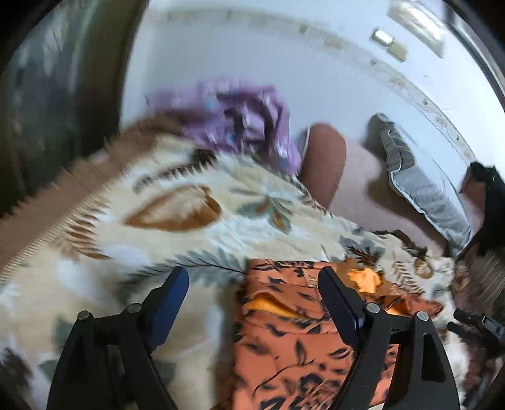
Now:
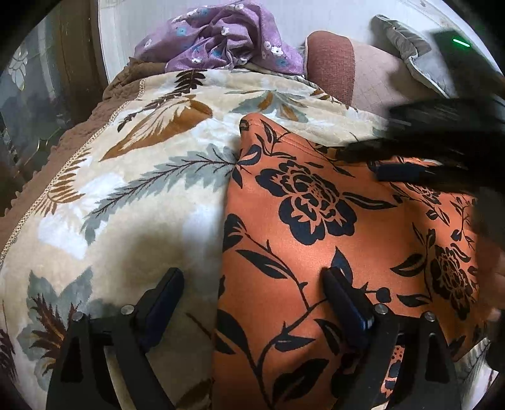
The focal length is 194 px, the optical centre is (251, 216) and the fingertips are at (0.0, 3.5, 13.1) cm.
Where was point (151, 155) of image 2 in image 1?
[172, 243]
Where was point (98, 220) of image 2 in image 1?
[129, 291]
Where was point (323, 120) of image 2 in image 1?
[303, 228]
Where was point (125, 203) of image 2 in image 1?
[153, 282]
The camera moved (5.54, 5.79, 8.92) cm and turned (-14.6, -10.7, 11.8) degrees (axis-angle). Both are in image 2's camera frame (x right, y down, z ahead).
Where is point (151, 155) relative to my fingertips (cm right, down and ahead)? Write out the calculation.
Same point in image 1: (172, 243)
Lens distortion: too large to triangulate
Estimated depth ≈ 19.4 cm
Right of the camera ≈ -11.5 cm
Down from the camera ≈ -7.0 cm
Offset = (right, down, depth) - fingertips = (-11.5, -7.0, 19.4) - (0.0, 3.5, 13.1) = (-11.5, -10.5, 6.3) cm
Between the fingers? no
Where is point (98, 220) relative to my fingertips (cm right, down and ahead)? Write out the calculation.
Same point in image 1: (129, 291)
Lens distortion: too large to triangulate
Estimated depth ≈ 14.1 cm
Right of the camera ≈ -14.5 cm
Down from the camera ≈ 0.4 cm
Offset = (right, down, depth) - fingertips = (-14.5, 0.4, 14.1) - (0.0, 3.5, 13.1) = (-14.5, -3.1, 1.0) cm
Between the fingers? no
